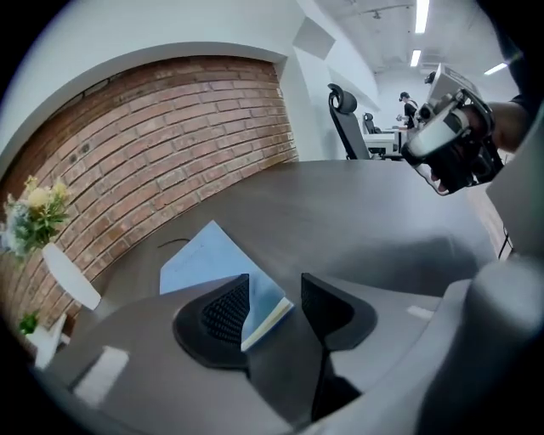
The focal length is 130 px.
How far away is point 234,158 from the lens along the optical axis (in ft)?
1.929

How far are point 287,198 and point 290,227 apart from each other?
11.7cm

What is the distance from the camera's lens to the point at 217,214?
35.9cm

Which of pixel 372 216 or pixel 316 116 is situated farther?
pixel 316 116

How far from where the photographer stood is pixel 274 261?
17.1 centimetres

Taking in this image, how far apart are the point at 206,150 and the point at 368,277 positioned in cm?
65.7

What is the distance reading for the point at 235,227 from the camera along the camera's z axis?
0.893 ft

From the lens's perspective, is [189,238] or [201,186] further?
[201,186]

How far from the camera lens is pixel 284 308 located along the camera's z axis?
109mm

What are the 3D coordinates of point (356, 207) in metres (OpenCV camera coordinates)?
(0.153, -0.014, 0.214)

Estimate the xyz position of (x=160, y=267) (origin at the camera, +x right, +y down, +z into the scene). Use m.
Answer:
(-0.252, 0.115, 0.216)

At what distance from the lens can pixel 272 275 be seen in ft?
0.499

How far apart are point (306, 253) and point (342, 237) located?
5.8cm

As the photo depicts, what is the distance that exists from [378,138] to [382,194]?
1161 millimetres

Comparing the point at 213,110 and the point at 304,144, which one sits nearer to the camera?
the point at 213,110

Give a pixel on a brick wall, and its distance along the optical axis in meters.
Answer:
(162, 145), 0.372 meters

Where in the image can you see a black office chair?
[344,120]

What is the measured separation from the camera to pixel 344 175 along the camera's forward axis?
350mm

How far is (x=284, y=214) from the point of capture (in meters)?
0.263
